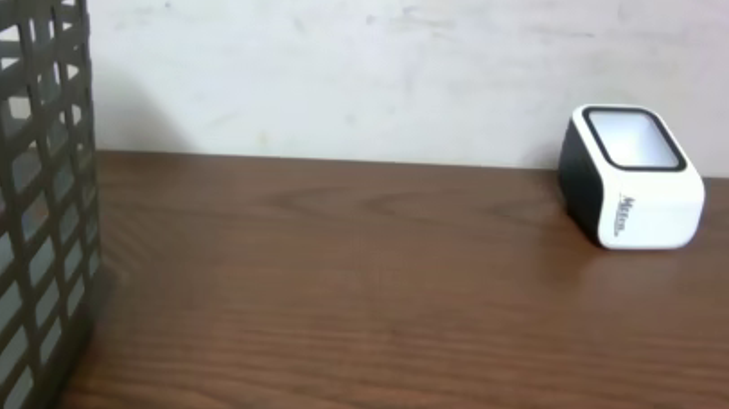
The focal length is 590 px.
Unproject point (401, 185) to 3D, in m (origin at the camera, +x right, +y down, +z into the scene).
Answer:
(0.036, -0.017, 0.578)

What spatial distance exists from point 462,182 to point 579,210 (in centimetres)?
11.8

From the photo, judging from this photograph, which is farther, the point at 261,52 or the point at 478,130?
the point at 478,130

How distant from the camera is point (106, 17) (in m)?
0.55

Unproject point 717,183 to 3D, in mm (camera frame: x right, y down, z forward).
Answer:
(378, -21, 639)

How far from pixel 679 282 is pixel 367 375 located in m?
0.27

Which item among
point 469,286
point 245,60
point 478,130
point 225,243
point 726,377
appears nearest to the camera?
point 726,377

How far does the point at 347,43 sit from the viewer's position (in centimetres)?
57.1

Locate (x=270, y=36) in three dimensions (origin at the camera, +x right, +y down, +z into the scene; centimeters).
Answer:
(-9.0, -15.8, 56.5)

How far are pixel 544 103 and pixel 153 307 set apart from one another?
0.43 m

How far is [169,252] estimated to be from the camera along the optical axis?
0.44 metres

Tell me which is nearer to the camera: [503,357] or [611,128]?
[503,357]

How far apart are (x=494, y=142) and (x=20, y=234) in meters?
0.48

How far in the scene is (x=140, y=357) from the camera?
0.34 meters

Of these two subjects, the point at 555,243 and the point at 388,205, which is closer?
the point at 555,243

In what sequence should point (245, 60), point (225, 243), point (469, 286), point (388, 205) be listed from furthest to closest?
1. point (245, 60)
2. point (388, 205)
3. point (225, 243)
4. point (469, 286)

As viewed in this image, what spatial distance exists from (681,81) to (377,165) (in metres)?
0.32

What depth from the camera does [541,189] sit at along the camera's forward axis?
1.947ft

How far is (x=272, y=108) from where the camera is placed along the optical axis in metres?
0.59

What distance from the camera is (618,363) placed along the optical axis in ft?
1.20

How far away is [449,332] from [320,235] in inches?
5.75

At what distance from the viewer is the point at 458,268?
17.77 inches

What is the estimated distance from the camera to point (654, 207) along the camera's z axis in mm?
479
